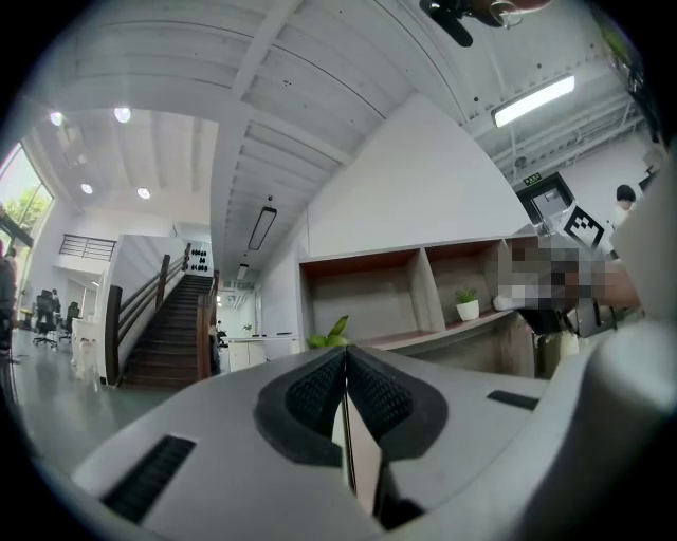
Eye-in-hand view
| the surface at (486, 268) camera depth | 452 millimeters. |
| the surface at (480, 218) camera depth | 644 millimeters. |
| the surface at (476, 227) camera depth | 661 millimeters. |
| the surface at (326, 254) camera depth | 1740 millimeters. |
